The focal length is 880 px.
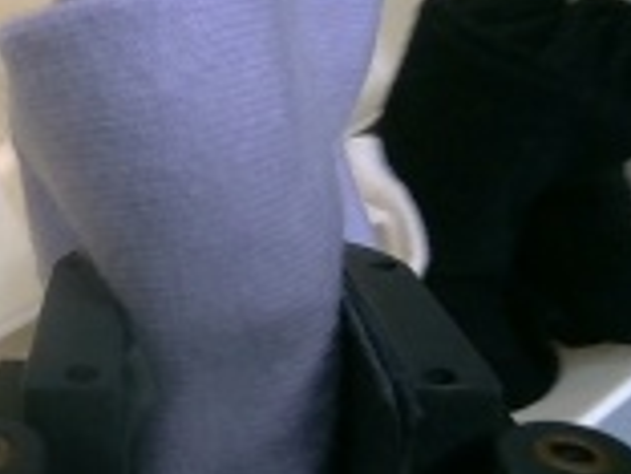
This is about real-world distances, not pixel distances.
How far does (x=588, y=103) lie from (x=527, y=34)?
0.019 meters

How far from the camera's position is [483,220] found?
0.174m

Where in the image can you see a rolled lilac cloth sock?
[204,220]

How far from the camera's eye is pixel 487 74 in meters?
0.165

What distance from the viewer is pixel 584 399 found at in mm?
177

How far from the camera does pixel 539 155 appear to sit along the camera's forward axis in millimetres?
168

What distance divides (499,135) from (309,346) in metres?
0.088

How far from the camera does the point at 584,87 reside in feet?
0.547

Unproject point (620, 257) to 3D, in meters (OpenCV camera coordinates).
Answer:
(0.060, 0.004, 0.193)

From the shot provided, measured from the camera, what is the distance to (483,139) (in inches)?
6.62

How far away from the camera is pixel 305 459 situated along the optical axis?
92mm

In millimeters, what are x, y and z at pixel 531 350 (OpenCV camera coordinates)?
(42, 23, 186)

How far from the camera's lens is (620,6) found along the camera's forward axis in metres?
0.186

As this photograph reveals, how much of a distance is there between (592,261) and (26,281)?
122mm

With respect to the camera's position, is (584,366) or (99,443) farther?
(584,366)

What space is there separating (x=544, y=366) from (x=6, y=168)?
0.403 feet
